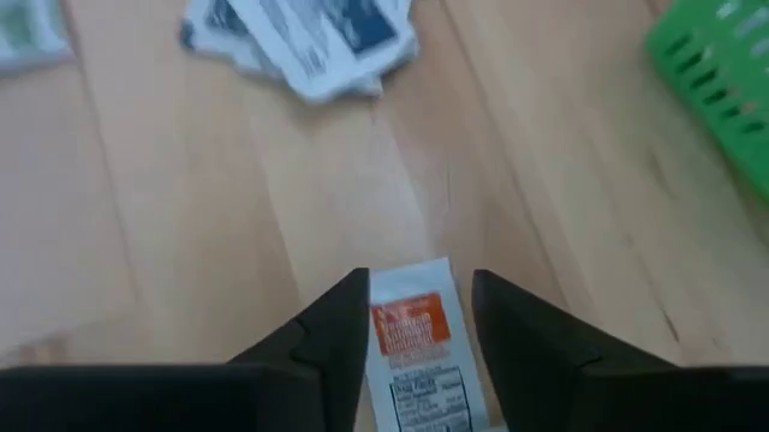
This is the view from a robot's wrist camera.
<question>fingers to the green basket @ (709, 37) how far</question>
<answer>4.6 inches</answer>
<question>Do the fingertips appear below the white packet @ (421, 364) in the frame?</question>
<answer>no</answer>
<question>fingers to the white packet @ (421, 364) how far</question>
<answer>1.1 inches</answer>
